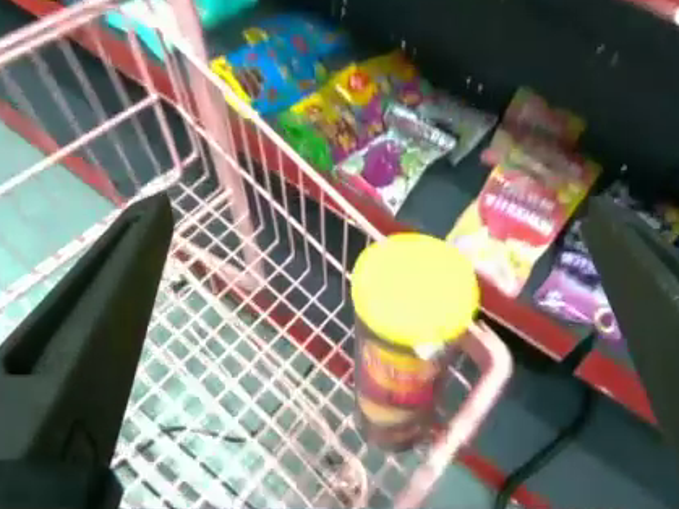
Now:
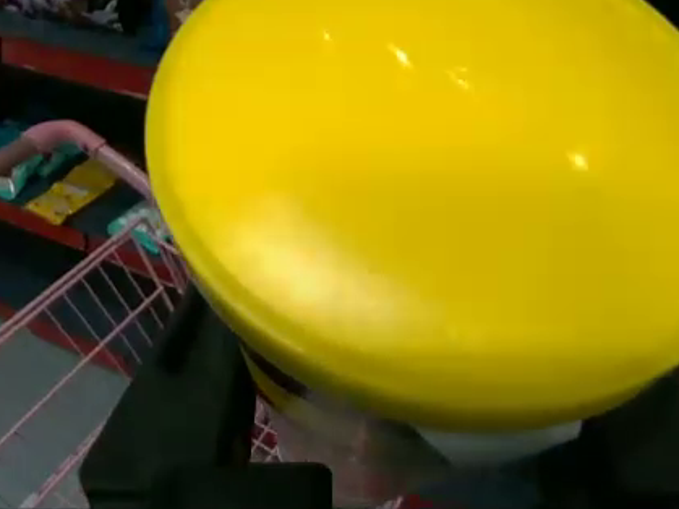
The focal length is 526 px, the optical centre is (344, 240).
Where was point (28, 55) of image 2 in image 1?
out of view
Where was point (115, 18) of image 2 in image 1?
out of view
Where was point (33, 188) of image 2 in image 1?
out of view
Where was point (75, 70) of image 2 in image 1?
out of view
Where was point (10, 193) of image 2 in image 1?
out of view
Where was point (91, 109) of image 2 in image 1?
out of view
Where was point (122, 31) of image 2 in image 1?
out of view
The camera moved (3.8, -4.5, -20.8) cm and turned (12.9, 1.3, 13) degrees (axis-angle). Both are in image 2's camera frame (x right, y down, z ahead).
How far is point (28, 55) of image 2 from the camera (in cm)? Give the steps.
Same point in image 1: out of view, so can't triangulate
Depth by eye ≈ 79.2 cm
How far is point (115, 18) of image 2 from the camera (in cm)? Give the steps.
Same point in image 1: out of view, so can't triangulate
Depth by eye ≈ 77.6 cm
